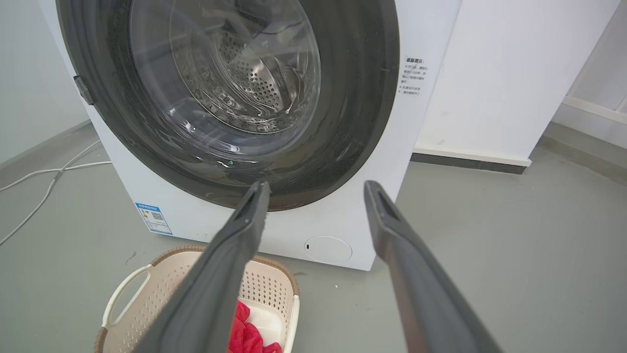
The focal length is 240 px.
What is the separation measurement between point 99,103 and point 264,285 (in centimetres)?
45.8

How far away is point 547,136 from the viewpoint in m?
1.171

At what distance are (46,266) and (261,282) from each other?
0.620m

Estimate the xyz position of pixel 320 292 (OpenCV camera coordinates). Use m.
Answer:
(0.023, 0.290, 0.586)

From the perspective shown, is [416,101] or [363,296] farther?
[363,296]

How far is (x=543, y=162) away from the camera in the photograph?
42.35 inches

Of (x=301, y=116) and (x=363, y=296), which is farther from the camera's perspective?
(x=363, y=296)

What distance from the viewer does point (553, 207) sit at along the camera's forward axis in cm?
83.5

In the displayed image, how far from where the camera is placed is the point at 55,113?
1.001 metres

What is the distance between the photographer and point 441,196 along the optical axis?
88.5cm

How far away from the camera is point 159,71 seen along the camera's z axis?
0.406m

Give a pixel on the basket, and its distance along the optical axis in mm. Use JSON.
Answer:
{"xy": [146, 298], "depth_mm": 461}

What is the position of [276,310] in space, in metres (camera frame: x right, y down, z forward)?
(-0.076, 0.304, 0.533)

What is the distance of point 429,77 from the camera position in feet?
1.036

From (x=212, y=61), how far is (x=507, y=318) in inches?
32.68

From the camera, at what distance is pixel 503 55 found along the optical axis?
78.3 centimetres

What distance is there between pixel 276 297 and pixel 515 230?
30.35 inches

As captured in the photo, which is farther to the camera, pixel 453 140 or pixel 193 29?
pixel 453 140
